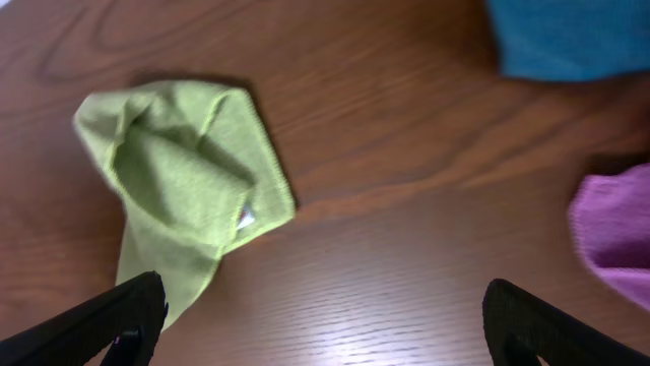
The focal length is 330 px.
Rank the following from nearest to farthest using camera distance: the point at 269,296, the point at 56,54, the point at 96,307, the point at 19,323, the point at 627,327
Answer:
the point at 96,307 → the point at 627,327 → the point at 269,296 → the point at 56,54 → the point at 19,323

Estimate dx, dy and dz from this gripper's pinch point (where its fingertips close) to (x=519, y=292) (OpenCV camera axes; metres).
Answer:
(0.050, -0.007, -0.012)

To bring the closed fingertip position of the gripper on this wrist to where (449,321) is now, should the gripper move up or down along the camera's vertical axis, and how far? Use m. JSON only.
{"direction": "down", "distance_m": 0.064}

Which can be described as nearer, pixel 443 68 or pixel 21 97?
pixel 443 68

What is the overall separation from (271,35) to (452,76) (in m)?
0.148

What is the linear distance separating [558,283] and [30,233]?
521mm

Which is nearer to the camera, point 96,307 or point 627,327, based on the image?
point 96,307

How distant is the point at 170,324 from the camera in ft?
1.033

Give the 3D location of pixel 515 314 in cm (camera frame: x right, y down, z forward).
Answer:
(4.8, 3.3, 8.0)

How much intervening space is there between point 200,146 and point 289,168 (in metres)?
0.086

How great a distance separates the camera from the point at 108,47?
336mm

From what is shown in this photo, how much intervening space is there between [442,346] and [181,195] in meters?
0.232

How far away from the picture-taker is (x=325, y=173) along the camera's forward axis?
26.0 centimetres

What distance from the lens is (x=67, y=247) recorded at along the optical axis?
1.187 ft

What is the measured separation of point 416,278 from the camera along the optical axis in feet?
0.780

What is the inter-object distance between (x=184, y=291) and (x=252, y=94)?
18.1 centimetres

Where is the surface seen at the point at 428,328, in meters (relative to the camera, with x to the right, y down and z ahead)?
(0.076, 0.106, 0.236)

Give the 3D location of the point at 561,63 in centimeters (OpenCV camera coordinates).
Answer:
(14.3, -7.1, 19.5)

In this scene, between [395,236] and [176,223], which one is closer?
[395,236]

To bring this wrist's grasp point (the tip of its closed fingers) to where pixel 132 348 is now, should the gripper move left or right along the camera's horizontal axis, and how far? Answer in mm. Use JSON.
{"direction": "left", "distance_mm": 47}

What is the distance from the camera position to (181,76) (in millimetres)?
305

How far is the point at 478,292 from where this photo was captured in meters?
0.224

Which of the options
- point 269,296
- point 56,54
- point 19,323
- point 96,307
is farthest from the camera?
point 19,323

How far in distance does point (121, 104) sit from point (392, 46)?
0.715ft

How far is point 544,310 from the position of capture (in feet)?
0.240

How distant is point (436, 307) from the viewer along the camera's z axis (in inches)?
9.20

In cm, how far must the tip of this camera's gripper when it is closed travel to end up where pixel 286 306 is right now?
19.3
